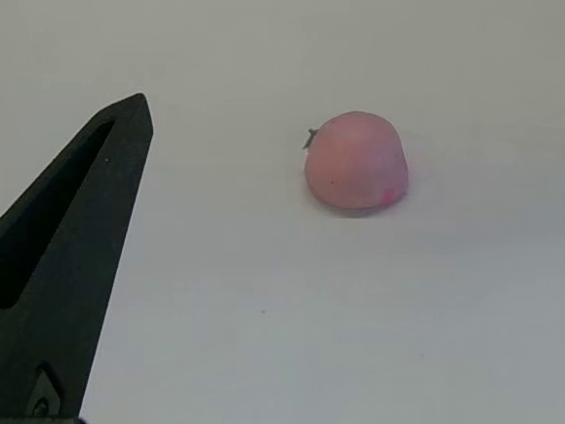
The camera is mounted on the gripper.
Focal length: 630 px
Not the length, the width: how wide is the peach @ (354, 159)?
about 5.8 centimetres
